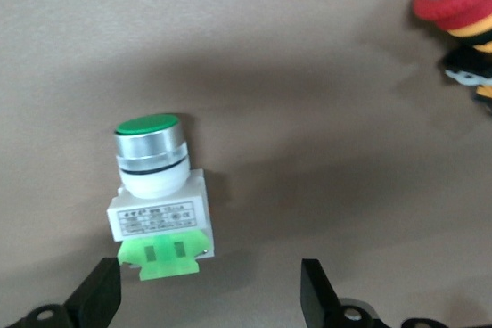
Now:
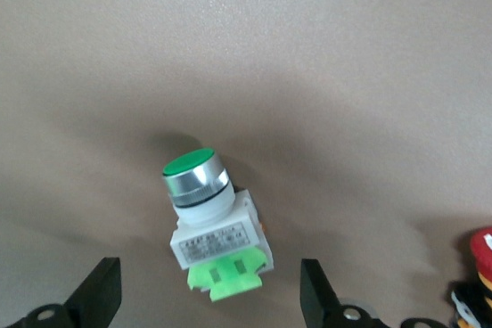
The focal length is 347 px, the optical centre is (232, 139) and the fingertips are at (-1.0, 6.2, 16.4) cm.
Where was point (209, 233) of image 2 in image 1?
[153, 206]
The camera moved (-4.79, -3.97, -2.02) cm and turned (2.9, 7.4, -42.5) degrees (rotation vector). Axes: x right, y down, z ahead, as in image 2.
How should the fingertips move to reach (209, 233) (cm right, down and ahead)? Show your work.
Match in image 1: (153, 206)
Lens distortion: small
Without the rotation = (153, 206) rotated by (-2.9, -7.4, 42.5) degrees = (75, 135)
Parallax in x = 75 - 209 = -134 px
Pixels from centre = 75 - 232 = -157 px
Depth = (focal length * move right - pixels from centre * move ahead) / parallax = (347 * (-4.79) - (-157) * (-2.02)) / (-134) = (-1662.13 - 317.14) / (-134) = -1979.27 / (-134) = 14.8 cm
Right of the camera = (x - centre x) * depth / focal length = (209 - 232) * 14.8 / 347 = -1.0 cm
Down from the camera = (y - centre y) * depth / focal length = (233 - 139) * 14.8 / 347 = 4.0 cm
From the fingertips = (right, down, depth) - fingertips = (-1.0, 4.0, 14.8) - (-1.0, 6.2, 16.4) = (0.0, -2.2, -1.6) cm
Would closing now pinch that exact spot? no
